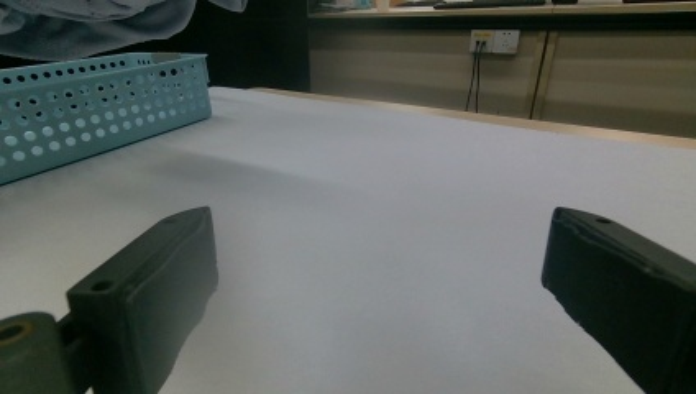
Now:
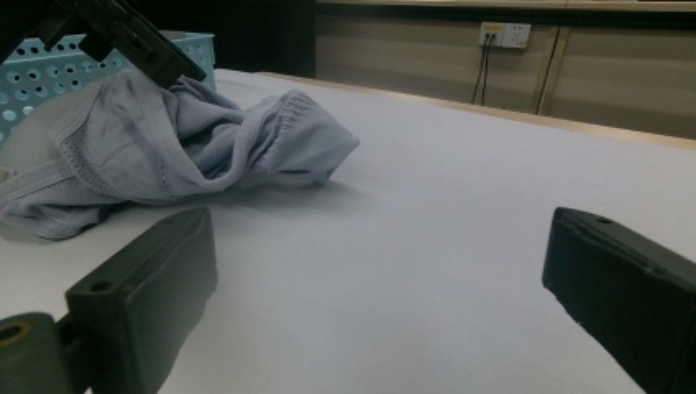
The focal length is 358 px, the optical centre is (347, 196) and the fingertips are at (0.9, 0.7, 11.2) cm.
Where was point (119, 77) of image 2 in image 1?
[115, 100]
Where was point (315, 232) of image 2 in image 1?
[313, 234]
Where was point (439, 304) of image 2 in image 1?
[431, 303]
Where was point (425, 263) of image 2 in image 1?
[419, 263]
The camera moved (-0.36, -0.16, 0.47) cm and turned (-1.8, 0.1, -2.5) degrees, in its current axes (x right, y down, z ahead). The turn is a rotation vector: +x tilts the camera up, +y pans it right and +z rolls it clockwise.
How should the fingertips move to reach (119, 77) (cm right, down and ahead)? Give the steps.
Match in image 1: (115, 100)
Lens distortion: small
Corrected for the turn = (115, 100) rotated by (1.8, -0.1, 2.5) degrees = (117, 78)
Parallax in x = 117 - 119 = -2 px, too small to triangulate
Estimated depth ≈ 23.6 cm
Right of the camera ≈ -15.2 cm
Down from the camera ≈ -7.9 cm
From the fingertips = (right, down, depth) - fingertips = (-15.2, -7.9, 23.6) - (0.9, 0.7, 11.2) = (-16.1, -8.6, 12.4) cm
Would closing now pinch that exact spot? no
